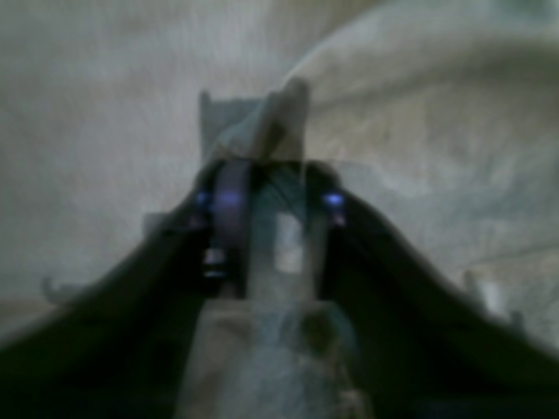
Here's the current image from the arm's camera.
Check whether the distance from the camera to point (223, 113) is below 83 mm. True or false?
False.
Is point (130, 30) more in the foreground than point (148, 221)? True or false?
True.
what is distance of point (82, 192) to the camera
(in millimetres)
Approximately 120 mm.
